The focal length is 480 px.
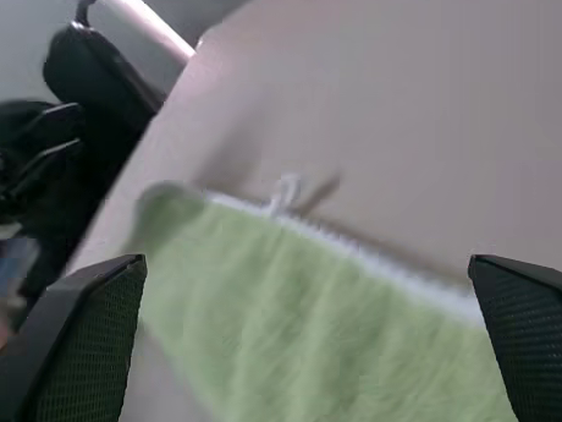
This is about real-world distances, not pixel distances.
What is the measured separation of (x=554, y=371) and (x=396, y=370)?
0.297 feet

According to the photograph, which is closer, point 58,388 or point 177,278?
point 58,388

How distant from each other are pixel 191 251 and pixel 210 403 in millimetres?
126

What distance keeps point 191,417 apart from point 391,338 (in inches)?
4.65

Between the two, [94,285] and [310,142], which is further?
[310,142]

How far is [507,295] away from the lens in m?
0.088

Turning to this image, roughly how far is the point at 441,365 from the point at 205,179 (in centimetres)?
27.3

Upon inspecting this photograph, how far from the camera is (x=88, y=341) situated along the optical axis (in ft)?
0.221

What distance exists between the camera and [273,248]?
0.840 feet

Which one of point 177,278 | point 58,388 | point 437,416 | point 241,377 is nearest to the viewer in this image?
point 58,388

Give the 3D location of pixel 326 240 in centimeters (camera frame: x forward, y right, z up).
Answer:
(22.9, 2.2, -1.4)

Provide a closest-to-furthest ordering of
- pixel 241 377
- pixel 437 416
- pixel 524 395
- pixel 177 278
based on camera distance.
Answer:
pixel 524 395 → pixel 437 416 → pixel 241 377 → pixel 177 278

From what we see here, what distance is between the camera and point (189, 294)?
296 mm

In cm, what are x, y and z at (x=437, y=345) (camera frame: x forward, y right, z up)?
(15.3, 4.9, -4.2)

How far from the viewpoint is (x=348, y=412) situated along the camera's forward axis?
165 millimetres

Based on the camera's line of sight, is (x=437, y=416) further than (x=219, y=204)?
No

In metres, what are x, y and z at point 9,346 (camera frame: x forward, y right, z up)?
(0.061, -0.036, -0.018)

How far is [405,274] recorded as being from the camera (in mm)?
181

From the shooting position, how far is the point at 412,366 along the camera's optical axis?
156 mm

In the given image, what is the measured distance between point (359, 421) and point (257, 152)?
217 mm

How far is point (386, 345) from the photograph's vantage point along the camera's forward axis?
0.547ft

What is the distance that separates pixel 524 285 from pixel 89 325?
7.0cm

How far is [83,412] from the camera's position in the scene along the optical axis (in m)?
0.065
